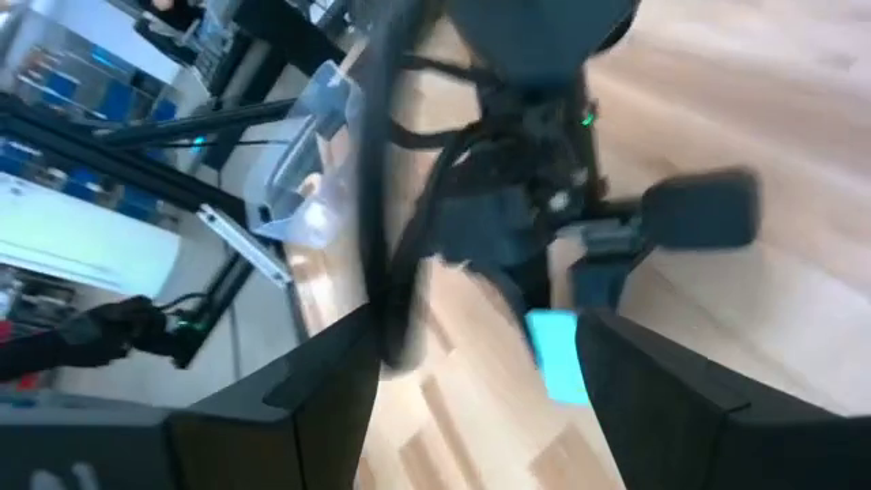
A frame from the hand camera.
* **fingertip-to-wedge located at (557, 357) lateral offset:** 0.057 metres right
* **fingertip approach distance the wedge located at (557, 357):** 0.122 metres
